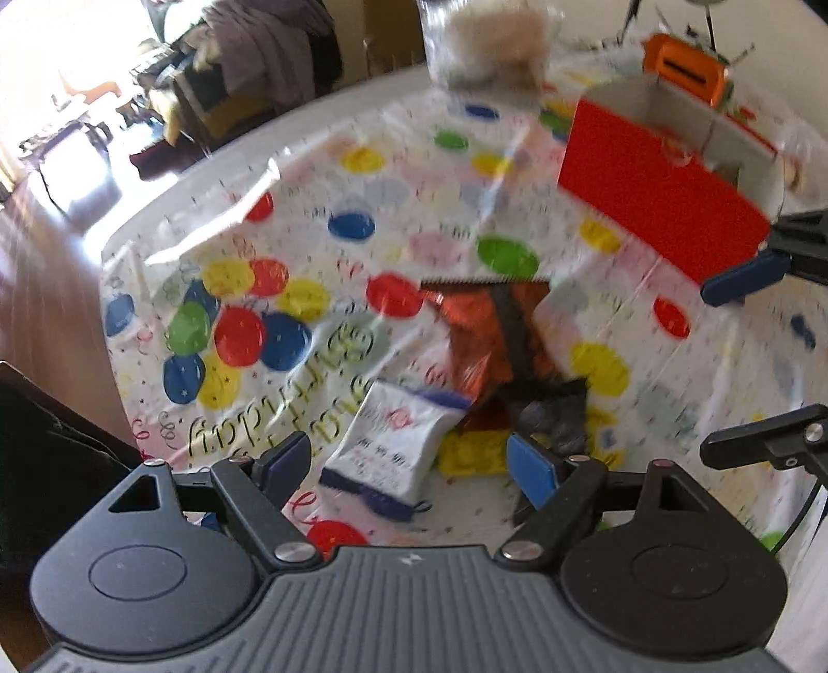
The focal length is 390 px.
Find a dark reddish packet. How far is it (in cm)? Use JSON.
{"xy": [496, 344], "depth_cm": 21.7}
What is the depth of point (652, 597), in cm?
4.0
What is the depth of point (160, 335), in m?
0.282
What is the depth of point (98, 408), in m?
1.086
